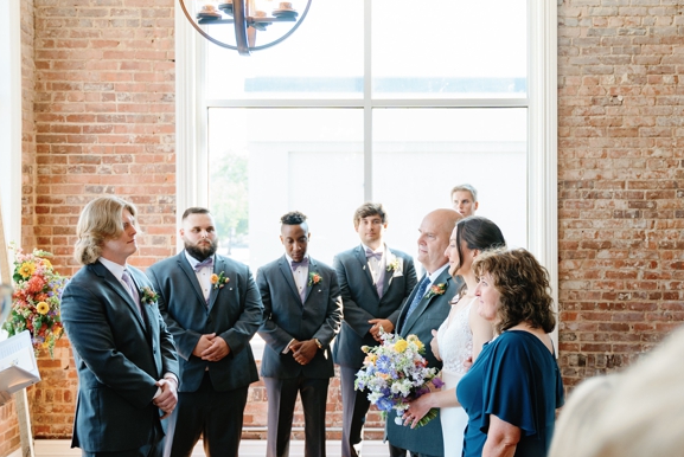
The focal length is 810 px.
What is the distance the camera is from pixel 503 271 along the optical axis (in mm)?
2575

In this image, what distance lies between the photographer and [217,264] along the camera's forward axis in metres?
4.67

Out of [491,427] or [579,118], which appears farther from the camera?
[579,118]

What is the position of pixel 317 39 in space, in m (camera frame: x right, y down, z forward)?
(-0.18, -1.39, 5.95)

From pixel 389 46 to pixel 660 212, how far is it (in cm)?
228

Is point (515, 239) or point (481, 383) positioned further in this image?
point (515, 239)

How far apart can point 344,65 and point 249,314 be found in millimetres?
2181

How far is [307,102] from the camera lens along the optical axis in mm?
5945

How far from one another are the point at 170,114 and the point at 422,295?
8.58 ft

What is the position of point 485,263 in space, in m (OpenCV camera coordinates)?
(0.47, 0.11, 2.63)

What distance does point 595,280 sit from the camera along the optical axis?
564 centimetres

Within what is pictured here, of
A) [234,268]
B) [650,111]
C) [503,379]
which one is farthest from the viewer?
[650,111]

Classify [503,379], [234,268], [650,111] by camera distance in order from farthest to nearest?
1. [650,111]
2. [234,268]
3. [503,379]

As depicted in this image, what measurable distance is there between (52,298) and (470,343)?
8.17 feet

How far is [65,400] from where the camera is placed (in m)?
5.70

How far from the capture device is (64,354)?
18.2 ft

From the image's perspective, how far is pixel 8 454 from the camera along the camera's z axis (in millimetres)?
5328

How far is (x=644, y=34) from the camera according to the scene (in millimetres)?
5559

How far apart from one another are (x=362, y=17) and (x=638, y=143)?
2.18 metres

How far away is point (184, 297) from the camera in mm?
4557

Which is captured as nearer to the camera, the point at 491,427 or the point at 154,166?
the point at 491,427

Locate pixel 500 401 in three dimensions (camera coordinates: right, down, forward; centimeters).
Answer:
(48, 53, 246)

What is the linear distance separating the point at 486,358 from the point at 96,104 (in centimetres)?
405
